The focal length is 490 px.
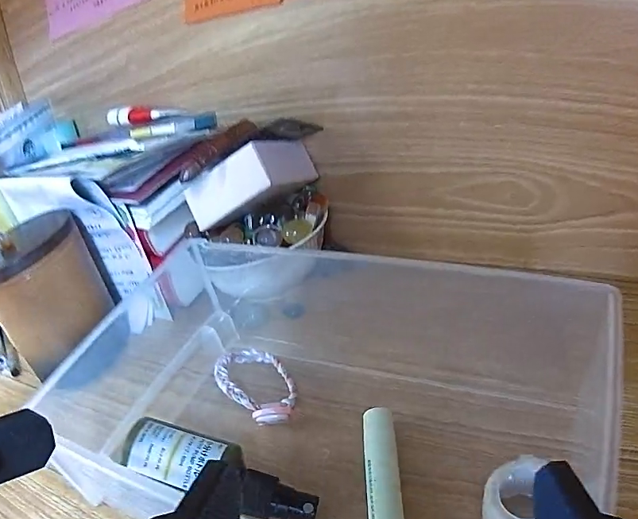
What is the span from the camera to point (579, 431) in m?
0.218

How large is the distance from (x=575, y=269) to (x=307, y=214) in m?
0.202

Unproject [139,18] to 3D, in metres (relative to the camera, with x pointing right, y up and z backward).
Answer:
(-0.162, 0.217, -0.378)

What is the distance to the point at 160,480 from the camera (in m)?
0.199

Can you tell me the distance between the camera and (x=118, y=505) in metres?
0.227

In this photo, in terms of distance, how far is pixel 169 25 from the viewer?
0.371m

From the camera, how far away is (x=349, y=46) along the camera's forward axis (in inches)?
12.81

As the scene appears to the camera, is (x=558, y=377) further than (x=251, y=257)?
No

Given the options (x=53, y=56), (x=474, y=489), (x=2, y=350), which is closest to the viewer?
(x=474, y=489)

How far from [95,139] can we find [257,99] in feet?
0.475

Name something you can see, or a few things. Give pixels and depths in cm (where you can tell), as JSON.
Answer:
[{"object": "pale green tube", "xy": [385, 495], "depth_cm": 19.8}, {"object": "green spray bottle", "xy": [179, 451], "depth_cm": 21.1}, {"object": "clear bin", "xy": [612, 376]}]

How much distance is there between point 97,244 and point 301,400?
212 mm

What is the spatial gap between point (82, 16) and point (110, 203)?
0.729ft

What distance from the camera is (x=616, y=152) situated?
0.914 ft

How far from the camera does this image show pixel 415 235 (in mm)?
379

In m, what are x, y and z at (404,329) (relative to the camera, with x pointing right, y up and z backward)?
(0.049, -0.040, -0.278)

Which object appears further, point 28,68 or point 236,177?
point 28,68

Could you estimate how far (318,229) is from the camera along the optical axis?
1.145ft
